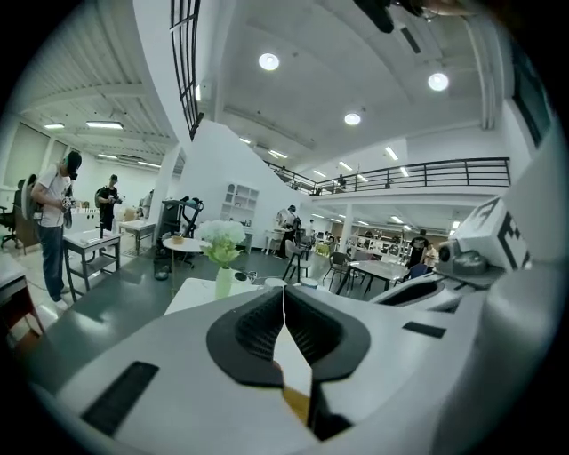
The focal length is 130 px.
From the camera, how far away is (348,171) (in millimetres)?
7896

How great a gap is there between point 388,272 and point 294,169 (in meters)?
8.26

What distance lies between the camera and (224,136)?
10.915 ft

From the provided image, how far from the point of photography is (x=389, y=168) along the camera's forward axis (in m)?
3.68

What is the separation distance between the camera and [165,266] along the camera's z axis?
4.829 ft

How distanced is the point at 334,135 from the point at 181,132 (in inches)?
233.53

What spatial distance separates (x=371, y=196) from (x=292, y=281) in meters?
3.86

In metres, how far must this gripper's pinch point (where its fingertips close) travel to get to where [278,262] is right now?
3.51

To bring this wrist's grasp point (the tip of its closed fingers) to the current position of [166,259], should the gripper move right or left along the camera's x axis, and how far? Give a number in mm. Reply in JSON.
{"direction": "left", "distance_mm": 1999}

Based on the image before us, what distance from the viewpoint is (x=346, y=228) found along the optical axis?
15.708ft

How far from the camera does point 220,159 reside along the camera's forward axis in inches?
132.05

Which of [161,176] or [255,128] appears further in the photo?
[255,128]

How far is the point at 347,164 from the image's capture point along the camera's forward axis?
24.039ft

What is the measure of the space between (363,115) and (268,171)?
13.834 feet

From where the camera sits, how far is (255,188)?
12.698 ft

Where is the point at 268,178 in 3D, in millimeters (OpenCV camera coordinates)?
(-424, -1433, 4122)

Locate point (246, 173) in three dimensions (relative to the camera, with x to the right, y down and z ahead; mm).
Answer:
(-1051, -1464, 3757)

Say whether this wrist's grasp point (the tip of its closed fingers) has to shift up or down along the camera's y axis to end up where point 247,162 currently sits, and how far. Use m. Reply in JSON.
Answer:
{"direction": "up", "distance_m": 1.880}

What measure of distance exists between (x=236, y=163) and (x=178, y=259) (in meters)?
2.94

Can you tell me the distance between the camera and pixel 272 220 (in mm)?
4303

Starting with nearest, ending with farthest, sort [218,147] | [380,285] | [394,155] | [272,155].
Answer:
[380,285] → [218,147] → [394,155] → [272,155]

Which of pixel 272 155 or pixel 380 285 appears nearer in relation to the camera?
pixel 380 285

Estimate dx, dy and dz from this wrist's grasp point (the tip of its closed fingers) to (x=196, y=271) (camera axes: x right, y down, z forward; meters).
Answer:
(-1.381, 0.730, 1.762)

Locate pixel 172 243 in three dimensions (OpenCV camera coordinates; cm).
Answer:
(-105.3, 19.2, 106.0)

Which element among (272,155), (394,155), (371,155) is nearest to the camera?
(394,155)

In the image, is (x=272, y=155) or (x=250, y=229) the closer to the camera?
(x=250, y=229)

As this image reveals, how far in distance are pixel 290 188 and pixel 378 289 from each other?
398.1cm
